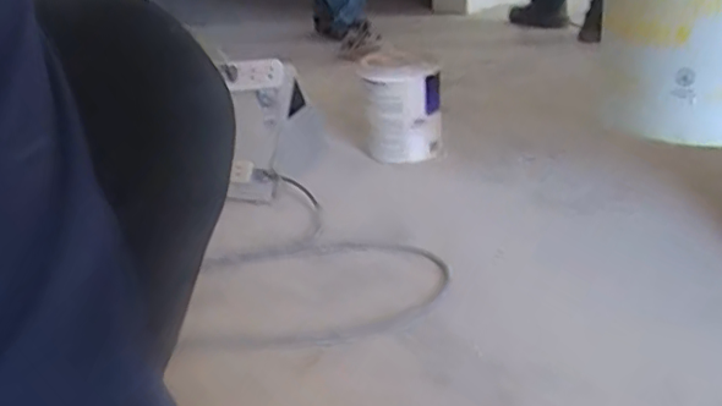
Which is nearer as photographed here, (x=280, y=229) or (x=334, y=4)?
(x=280, y=229)

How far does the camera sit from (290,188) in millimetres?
1322

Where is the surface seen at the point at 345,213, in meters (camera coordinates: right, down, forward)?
(-0.037, 0.025, 1.650)

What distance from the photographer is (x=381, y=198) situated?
159.2 centimetres

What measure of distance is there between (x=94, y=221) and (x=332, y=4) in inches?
95.46

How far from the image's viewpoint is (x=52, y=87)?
241mm

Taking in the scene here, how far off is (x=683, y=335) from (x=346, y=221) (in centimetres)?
76.4

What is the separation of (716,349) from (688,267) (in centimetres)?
15.1

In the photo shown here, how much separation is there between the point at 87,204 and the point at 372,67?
1.237 metres

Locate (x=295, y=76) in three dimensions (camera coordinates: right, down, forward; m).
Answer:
(-0.133, -0.258, 1.399)

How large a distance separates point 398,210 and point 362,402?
836 millimetres

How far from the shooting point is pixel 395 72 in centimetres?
140.1

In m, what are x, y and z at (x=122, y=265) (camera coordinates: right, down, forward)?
(-0.082, 0.022, 0.237)

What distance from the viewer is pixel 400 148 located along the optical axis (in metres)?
1.446

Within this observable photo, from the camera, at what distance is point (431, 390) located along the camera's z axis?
799 millimetres

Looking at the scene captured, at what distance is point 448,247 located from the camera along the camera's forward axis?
1488 mm

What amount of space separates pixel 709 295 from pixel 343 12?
1672 millimetres

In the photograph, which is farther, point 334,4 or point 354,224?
point 334,4

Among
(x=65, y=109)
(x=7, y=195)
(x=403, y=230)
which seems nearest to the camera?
(x=7, y=195)

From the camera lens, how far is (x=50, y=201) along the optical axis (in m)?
0.221

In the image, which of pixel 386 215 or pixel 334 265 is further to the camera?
pixel 386 215

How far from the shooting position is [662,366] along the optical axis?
132.4 cm

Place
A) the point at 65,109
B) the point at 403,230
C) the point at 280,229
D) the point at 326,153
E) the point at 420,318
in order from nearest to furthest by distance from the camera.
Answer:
the point at 65,109, the point at 420,318, the point at 280,229, the point at 403,230, the point at 326,153
